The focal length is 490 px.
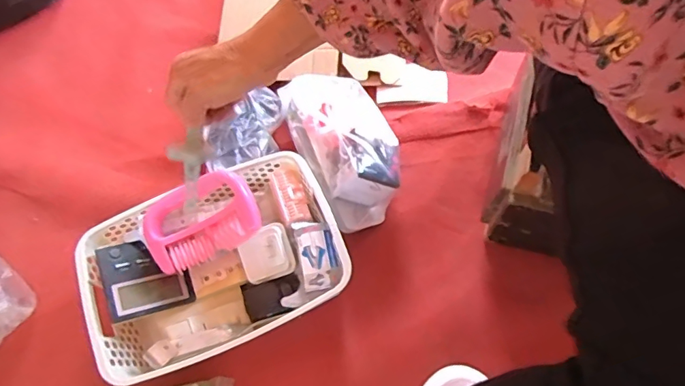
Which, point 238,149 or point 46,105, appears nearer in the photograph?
point 238,149

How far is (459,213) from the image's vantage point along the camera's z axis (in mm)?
658

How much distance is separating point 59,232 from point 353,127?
0.444 meters

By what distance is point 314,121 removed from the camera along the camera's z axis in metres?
0.634

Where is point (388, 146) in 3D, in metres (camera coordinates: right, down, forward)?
(0.058, -0.059, 0.615)

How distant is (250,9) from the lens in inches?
30.43

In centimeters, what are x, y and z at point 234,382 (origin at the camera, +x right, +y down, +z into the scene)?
(-13.2, 23.1, 59.7)

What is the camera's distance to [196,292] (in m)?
0.590

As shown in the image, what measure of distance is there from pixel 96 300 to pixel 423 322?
392mm

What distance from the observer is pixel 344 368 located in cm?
59.5

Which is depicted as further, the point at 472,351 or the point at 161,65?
the point at 161,65

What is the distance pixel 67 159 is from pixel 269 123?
1.048 ft

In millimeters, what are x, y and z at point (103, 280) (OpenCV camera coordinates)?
(-281, 103, 574)

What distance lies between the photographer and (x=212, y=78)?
397 millimetres

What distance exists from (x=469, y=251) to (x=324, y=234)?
8.08 inches

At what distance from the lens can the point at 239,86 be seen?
410 millimetres

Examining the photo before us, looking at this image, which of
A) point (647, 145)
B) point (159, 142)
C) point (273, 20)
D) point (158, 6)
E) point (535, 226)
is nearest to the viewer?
point (647, 145)

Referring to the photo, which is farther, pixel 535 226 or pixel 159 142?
pixel 159 142

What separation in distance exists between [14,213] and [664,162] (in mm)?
784

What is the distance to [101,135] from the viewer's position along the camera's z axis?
0.725 meters

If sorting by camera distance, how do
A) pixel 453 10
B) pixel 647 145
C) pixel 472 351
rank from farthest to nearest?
pixel 472 351, pixel 647 145, pixel 453 10

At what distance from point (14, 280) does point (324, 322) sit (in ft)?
1.314

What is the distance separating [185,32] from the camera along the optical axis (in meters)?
0.797
